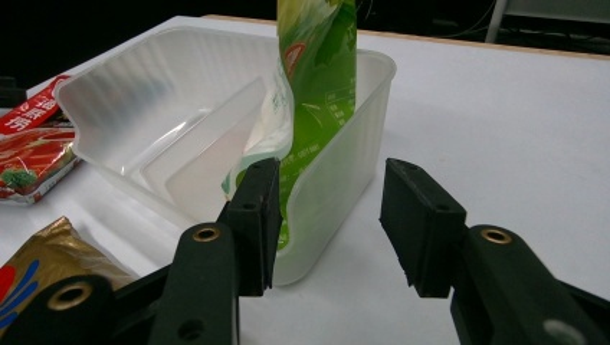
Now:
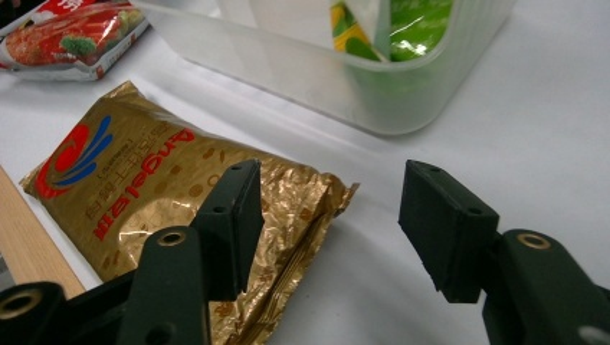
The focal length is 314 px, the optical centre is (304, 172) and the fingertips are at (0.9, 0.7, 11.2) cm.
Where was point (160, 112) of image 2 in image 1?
[90, 256]
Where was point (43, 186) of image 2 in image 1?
out of view
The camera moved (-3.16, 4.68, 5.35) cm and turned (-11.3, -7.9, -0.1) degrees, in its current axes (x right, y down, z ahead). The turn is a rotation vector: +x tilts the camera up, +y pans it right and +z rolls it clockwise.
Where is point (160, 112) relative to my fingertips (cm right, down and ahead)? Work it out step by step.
In image 1: (90, 256)
Lens distortion: small
With the camera's turn undone = (90, 256) rotated by (11.3, 7.9, 0.1) degrees = (153, 188)
Disparity in y = 188 - 112 = 76 px
Pixels from centre = 188 - 172 = 16 px
Depth = (focal length * move down - pixels from centre * move ahead) / disparity = (314 * 4.68 - 16 * 5.35) / 76 = (1469.52 - 85.6) / 76 = 1383.92 / 76 = 18.2 cm
Right of the camera = (x - centre x) * depth / focal length = (160 - 304) * 18.2 / 314 = -8.3 cm
Down from the camera = (y - centre y) * depth / focal length = (112 - 172) * 18.2 / 314 = -3.5 cm
From the fingertips = (right, down, depth) - fingertips = (-8.3, -3.5, 18.2) - (0.9, 0.7, 11.2) = (-9.2, -4.2, 7.0) cm
Would closing now pinch that exact spot? no
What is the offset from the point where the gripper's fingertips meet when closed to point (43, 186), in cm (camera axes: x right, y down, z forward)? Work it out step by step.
In image 1: out of view, so can't triangulate
Depth: about 17.6 cm
Right of the camera: about -14.8 cm
Down from the camera: about 0.8 cm
From the fingertips = (right, down, depth) - fingertips = (-14.8, 0.8, 17.6) - (0.9, 0.7, 11.2) = (-15.7, 0.1, 6.4) cm
Would closing now pinch that exact spot? no
